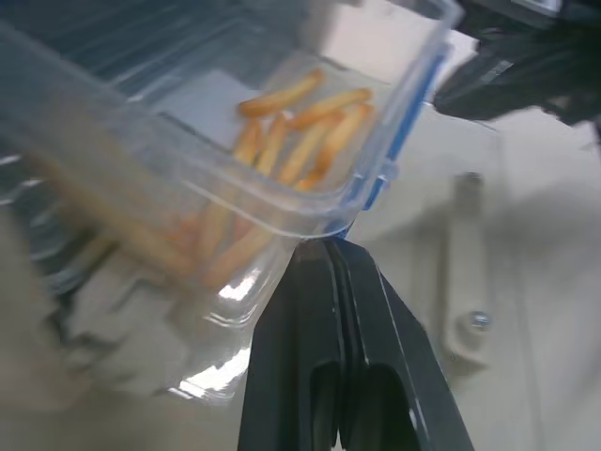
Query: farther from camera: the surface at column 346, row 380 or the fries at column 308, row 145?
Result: The fries at column 308, row 145 is farther.
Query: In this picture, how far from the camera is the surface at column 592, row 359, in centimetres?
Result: About 16.3 cm from the camera.
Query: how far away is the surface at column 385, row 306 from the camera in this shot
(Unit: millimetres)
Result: That's 66 mm.
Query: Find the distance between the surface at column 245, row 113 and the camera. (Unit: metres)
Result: It's 0.185 m away.
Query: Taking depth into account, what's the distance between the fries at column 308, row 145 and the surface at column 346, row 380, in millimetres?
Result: Best guess: 130 mm.
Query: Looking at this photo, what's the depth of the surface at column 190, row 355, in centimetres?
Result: About 11.3 cm from the camera.
